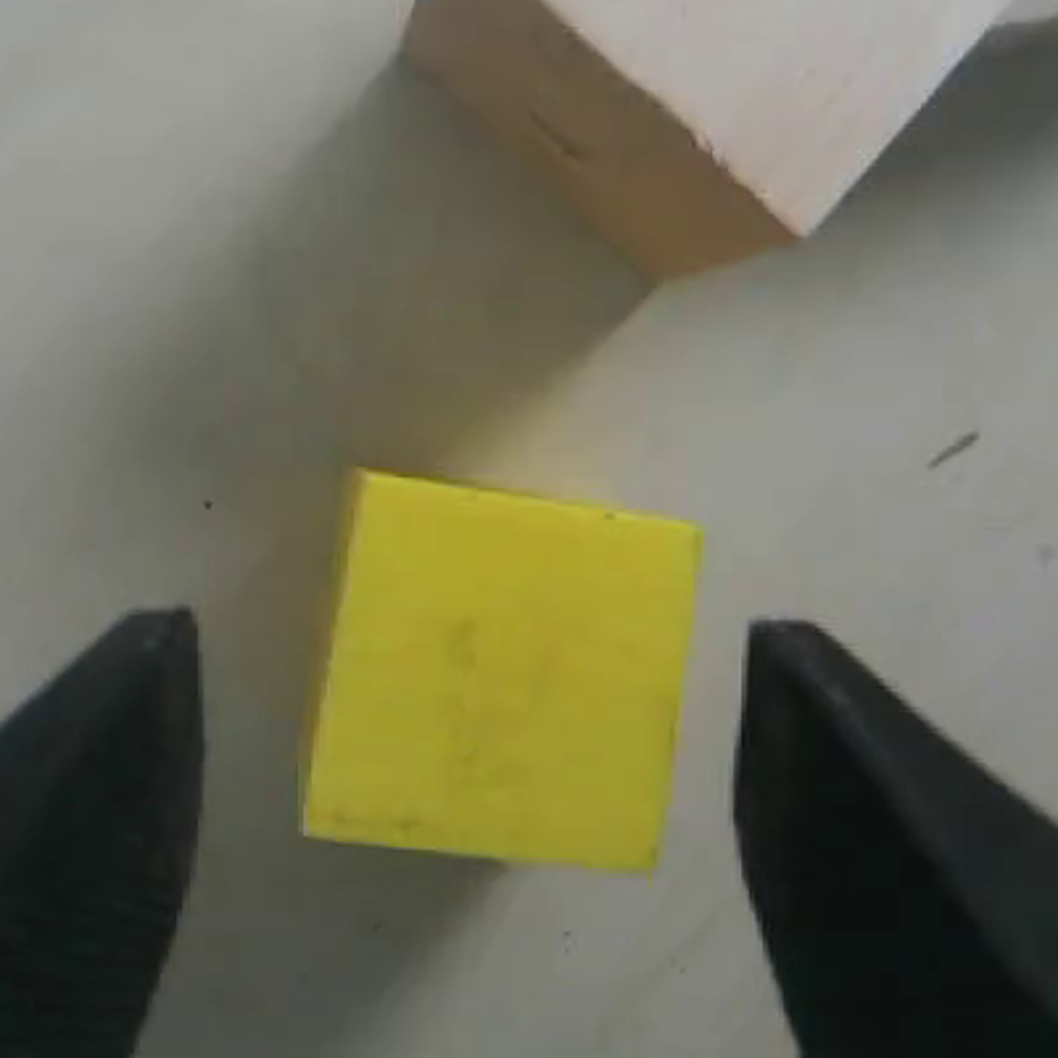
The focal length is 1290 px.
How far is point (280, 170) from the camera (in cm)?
27.5
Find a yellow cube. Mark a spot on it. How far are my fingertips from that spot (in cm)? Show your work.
Where the fingertips would meet: pixel (490, 712), depth: about 12.0 cm
Yellow cube: pixel (505, 671), depth: about 21.0 cm
Forward = object depth - fingertip depth = 21.0 - 12.0 = 9.0 cm
Right of the fingertips: about 0.4 cm
Down from the fingertips: about 1.8 cm
Total distance = sqrt(forward^2 + right^2 + down^2) = sqrt(9.0^2 + 0.4^2 + 1.8^2) = 9.2 cm
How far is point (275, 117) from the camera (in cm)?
27.6
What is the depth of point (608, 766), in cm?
21.1
